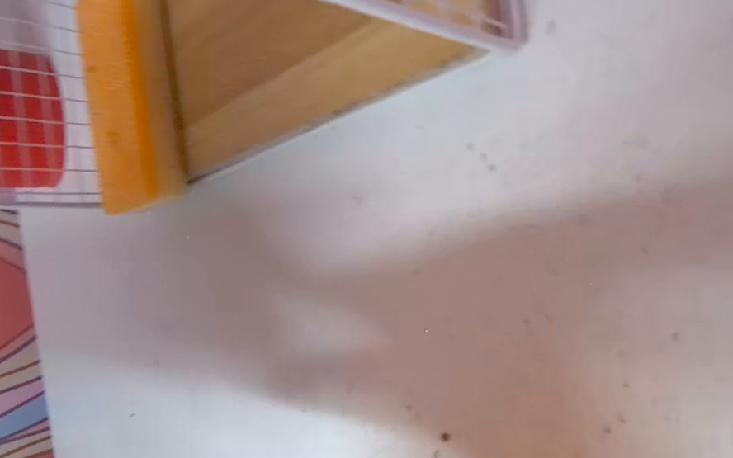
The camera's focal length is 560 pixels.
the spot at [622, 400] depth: 14.6 centimeters
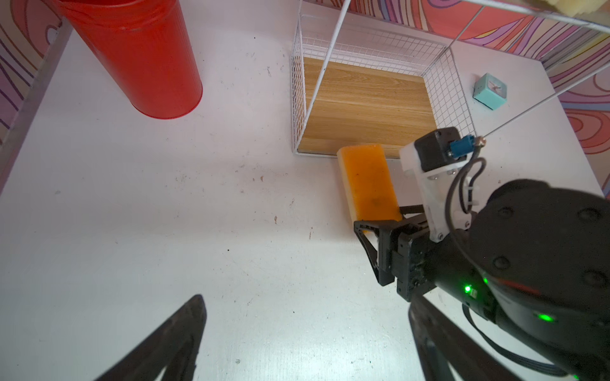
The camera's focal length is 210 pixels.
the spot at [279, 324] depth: 27.6 centimeters
